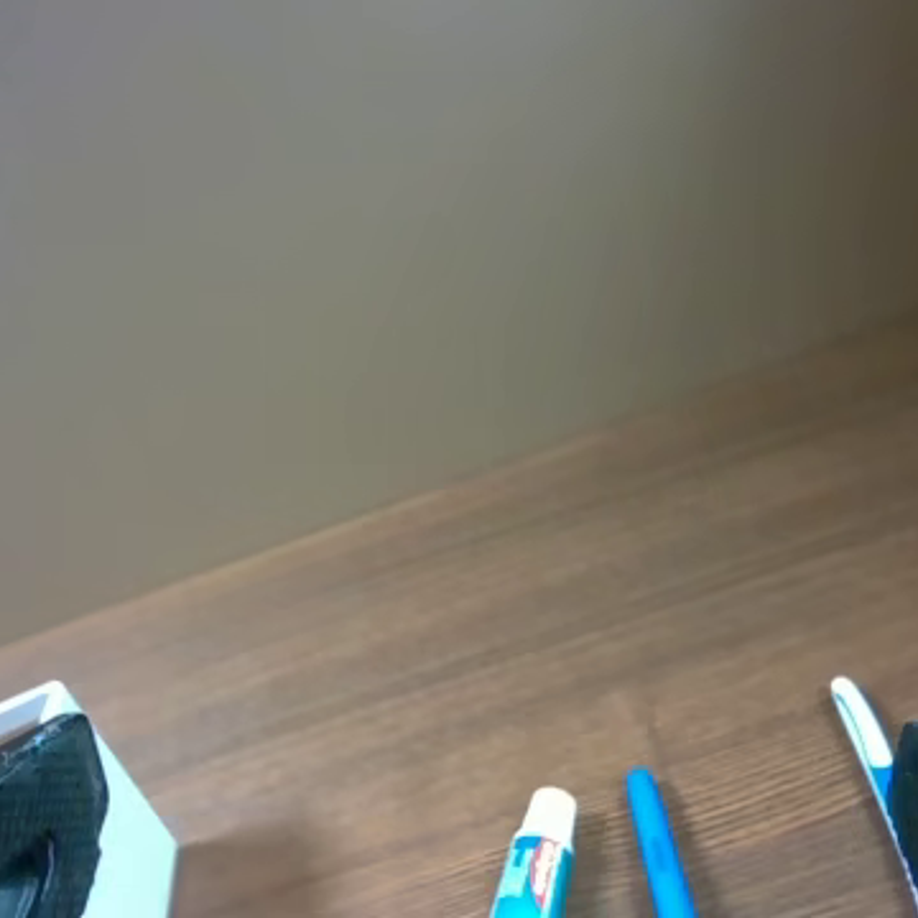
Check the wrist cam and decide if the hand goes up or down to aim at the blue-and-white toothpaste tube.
down
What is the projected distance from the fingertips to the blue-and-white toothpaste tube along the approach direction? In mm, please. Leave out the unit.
128
